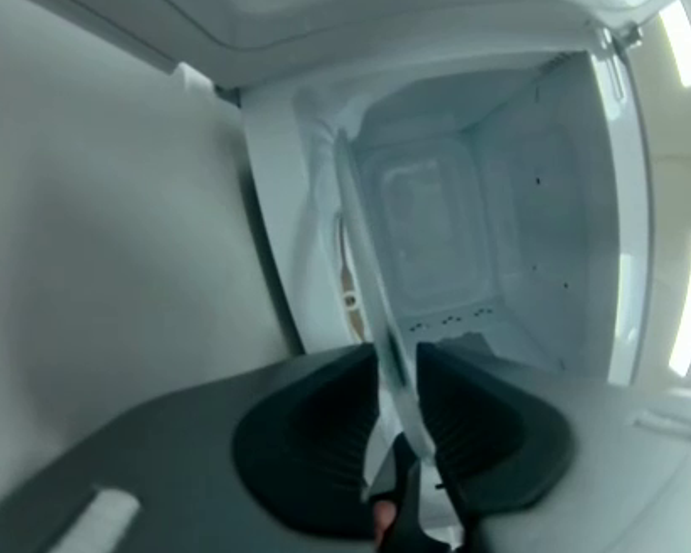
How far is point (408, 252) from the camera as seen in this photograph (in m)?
0.33

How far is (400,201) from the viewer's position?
30.9cm

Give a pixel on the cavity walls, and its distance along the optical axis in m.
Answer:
[439,223], 0.316 m

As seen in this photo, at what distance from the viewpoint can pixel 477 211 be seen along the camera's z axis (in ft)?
0.99

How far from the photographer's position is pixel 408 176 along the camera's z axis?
293 mm

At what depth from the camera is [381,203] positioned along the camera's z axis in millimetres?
311

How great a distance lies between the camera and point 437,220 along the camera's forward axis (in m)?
0.32

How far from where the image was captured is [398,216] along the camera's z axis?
0.32 meters
